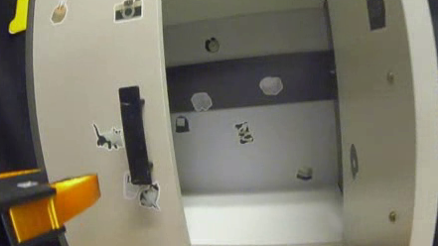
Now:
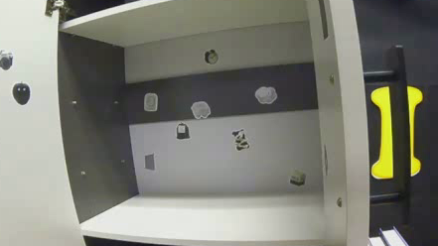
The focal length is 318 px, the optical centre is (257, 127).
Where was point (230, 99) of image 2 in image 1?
[233, 90]
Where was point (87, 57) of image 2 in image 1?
hidden
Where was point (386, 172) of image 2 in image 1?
hidden
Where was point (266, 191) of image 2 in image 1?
[272, 188]
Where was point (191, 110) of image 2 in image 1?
[191, 102]
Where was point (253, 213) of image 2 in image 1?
[261, 211]
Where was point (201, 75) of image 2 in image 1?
[201, 65]
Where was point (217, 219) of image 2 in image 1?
[223, 219]
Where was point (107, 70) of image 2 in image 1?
hidden
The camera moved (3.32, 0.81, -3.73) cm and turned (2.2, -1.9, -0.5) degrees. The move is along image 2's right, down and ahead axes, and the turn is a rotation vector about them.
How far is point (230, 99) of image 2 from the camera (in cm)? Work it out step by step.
Match in image 1: (233, 90)
Lens distortion: too large to triangulate
Estimated depth: about 72.3 cm
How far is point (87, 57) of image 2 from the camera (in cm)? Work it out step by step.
Match in image 1: hidden, so can't triangulate
Estimated depth: about 62.3 cm
